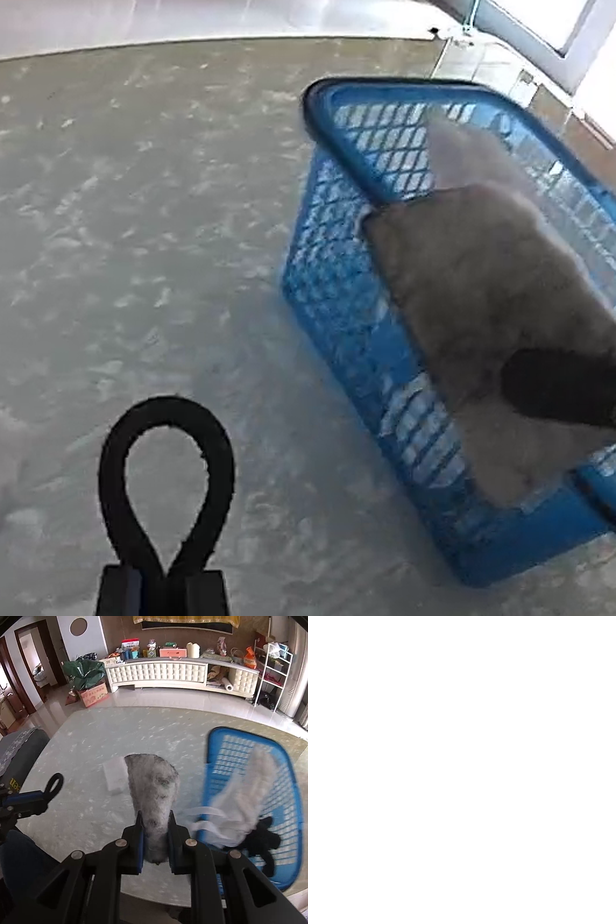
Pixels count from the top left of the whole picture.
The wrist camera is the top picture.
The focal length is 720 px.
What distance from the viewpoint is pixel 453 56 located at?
760mm

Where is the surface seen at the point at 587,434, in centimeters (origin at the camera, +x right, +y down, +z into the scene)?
(8.4, 3.4, 19.9)

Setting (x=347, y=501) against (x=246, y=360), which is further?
(x=246, y=360)

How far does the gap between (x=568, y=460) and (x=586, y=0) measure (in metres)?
1.986

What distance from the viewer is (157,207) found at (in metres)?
0.435

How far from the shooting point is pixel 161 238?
420 millimetres

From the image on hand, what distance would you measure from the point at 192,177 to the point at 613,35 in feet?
5.702

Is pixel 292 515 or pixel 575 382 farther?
pixel 292 515

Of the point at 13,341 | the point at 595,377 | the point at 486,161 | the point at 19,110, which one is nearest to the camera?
the point at 595,377

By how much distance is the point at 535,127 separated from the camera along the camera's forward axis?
409mm

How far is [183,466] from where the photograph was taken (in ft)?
1.066

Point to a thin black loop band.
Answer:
(166, 488)

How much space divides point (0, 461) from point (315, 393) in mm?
169

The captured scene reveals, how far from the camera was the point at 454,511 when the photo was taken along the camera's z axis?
0.318 m

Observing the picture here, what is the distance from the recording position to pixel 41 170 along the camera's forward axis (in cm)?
42.5

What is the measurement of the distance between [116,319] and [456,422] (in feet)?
0.711

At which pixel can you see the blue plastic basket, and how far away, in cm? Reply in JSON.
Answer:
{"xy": [393, 132], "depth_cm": 39.0}

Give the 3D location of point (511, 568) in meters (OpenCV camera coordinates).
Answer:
(0.097, 0.113, 0.302)

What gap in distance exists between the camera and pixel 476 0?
6.523 ft
